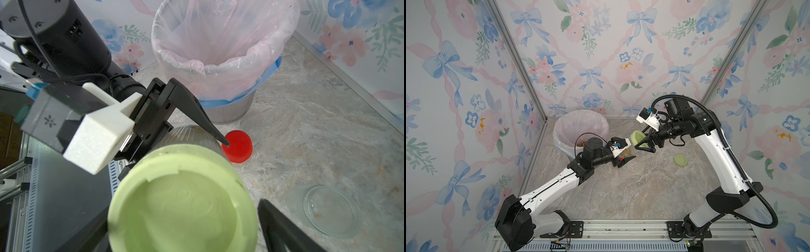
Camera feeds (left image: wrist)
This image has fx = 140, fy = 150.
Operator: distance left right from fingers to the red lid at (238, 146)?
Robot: 10.2 cm to the right
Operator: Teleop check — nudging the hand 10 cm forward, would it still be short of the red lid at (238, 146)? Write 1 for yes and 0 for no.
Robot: 1
